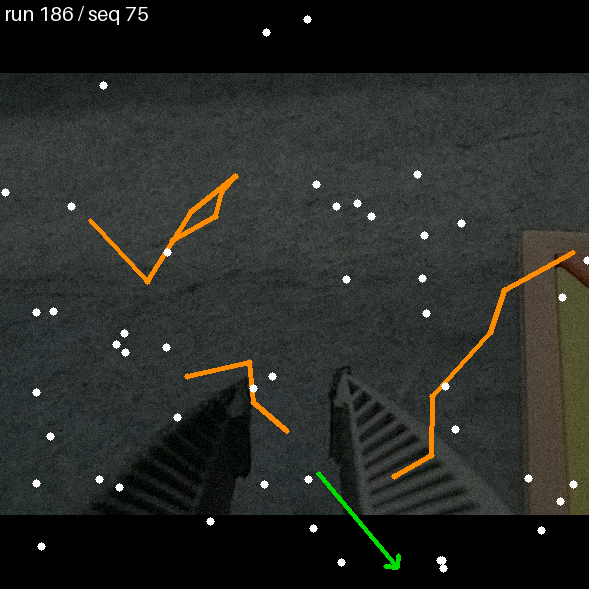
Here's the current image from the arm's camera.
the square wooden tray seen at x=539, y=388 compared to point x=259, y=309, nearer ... the square wooden tray seen at x=539, y=388
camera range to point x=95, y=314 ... 9 inches
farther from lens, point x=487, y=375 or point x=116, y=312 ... point x=116, y=312
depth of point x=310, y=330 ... 8 inches
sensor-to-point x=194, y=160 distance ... 10 inches
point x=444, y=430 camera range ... 7 inches
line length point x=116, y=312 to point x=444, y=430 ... 5 inches
